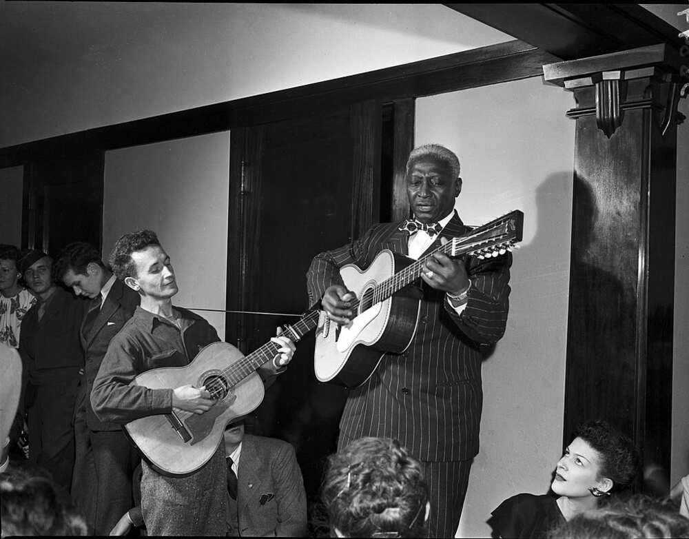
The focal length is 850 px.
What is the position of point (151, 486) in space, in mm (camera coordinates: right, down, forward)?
(-617, 691, 2705)

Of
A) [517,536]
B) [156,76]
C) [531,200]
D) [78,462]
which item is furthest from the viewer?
[156,76]

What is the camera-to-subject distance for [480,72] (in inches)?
124

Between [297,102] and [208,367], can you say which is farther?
[297,102]

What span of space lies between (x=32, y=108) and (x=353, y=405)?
9.12ft

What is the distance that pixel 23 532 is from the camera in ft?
4.19

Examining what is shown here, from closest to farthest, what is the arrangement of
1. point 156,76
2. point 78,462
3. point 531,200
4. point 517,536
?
point 517,536, point 531,200, point 78,462, point 156,76

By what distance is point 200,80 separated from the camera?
414cm

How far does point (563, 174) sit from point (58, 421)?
2364mm

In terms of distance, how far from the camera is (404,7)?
3.36 metres

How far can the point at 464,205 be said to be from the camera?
10.5 ft

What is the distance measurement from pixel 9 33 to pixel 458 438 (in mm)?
3032

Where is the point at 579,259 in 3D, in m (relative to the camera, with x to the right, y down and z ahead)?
(0.78, -0.03, 2.82)

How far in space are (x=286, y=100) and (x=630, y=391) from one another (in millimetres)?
1976

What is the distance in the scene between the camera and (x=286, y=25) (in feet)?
12.5

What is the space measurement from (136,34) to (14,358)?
5.66 ft

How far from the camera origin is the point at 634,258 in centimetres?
269

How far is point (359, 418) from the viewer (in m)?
2.74

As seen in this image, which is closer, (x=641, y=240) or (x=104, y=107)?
(x=641, y=240)

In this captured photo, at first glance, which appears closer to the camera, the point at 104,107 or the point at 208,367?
the point at 208,367

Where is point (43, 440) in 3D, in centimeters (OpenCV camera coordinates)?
(-132, 75, 371)

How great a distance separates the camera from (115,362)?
8.97 feet

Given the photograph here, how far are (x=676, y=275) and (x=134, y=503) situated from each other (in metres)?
2.29
